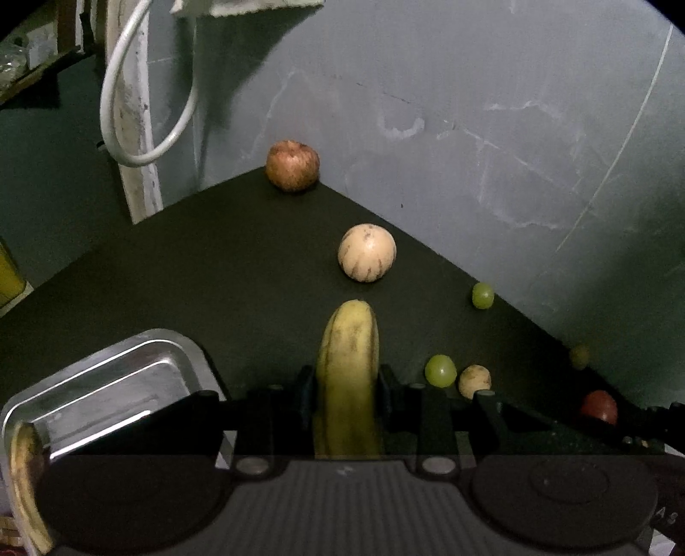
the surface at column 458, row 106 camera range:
24.3 cm
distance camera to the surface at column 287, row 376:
22.2 cm
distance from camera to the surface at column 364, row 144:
32.8 cm
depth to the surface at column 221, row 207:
32.5 cm
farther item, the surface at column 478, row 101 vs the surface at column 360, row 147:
the surface at column 360, row 147
